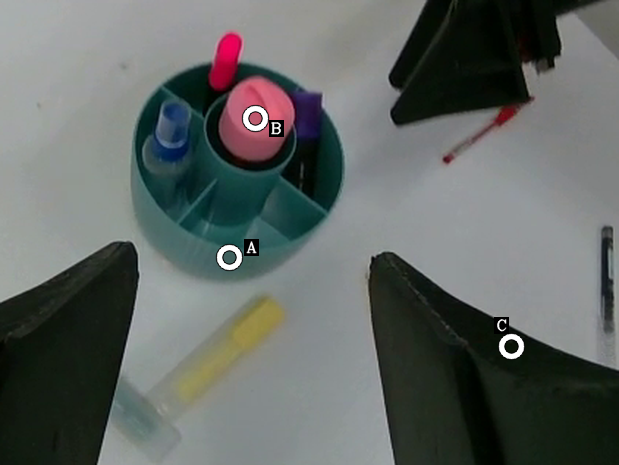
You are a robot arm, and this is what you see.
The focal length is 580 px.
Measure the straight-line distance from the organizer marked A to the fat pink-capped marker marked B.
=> Looks like 10.1 cm.
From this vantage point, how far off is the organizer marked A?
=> Roughly 38.7 cm.
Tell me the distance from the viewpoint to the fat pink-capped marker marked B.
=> Its depth is about 33.7 cm.
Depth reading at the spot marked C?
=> It's about 8.7 cm away.
